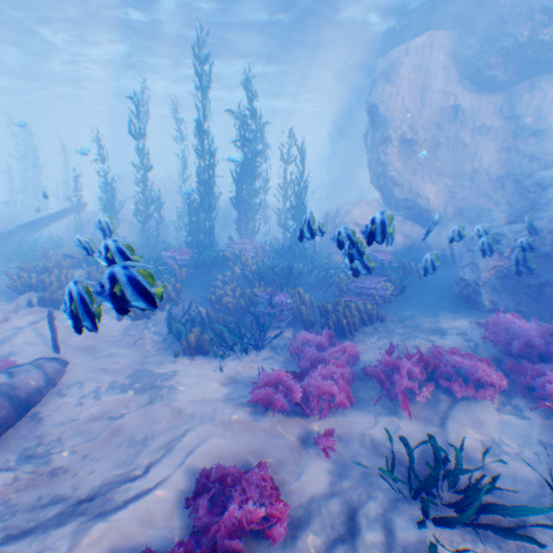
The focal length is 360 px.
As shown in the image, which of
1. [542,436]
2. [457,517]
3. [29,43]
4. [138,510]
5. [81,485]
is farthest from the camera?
[29,43]

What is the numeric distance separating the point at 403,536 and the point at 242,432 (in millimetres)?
2653

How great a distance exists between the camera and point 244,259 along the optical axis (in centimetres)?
1217

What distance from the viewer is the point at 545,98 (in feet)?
46.8

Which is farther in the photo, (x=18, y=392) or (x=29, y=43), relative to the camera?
(x=29, y=43)

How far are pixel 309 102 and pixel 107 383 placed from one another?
123 feet

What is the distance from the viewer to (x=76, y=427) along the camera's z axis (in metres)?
5.92

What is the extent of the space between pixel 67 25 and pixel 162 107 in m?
22.8

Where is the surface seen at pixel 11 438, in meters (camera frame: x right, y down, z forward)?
(-3.92, 2.41, 5.64)

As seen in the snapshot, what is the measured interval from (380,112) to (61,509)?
1520 cm

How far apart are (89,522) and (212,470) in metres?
1.40

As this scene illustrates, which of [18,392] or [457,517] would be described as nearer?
[457,517]

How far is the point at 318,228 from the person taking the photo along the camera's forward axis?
6.68m

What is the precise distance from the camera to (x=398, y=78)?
15.0m

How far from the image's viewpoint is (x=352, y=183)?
32.5 m

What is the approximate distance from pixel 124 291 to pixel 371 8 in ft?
68.2

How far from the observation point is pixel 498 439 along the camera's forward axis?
5.32 m

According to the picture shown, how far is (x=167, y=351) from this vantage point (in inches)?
350

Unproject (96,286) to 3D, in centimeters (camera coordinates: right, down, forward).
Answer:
(-556, 31, 1162)

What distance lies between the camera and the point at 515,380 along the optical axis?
615cm

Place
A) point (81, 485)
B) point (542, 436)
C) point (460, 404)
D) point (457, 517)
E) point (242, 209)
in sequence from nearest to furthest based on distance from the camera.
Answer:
point (457, 517), point (81, 485), point (542, 436), point (460, 404), point (242, 209)

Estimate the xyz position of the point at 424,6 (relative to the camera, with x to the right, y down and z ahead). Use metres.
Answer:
(7.11, -12.90, 16.98)

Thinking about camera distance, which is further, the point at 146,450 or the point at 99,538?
the point at 146,450
